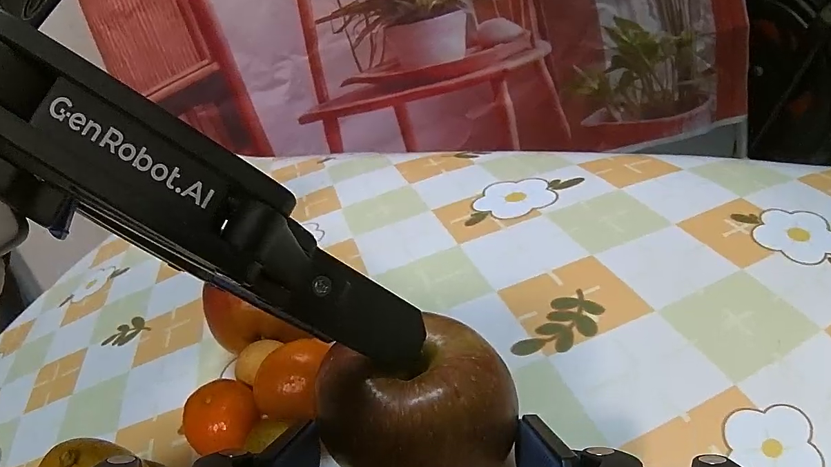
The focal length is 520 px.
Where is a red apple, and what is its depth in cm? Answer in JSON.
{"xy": [427, 436], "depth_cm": 11.8}
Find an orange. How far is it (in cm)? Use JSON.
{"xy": [220, 414], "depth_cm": 20.3}
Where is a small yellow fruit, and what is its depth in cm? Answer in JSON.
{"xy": [251, 359], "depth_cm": 22.7}
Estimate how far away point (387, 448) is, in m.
0.120
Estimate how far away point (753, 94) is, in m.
1.067
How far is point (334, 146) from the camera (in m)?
0.905
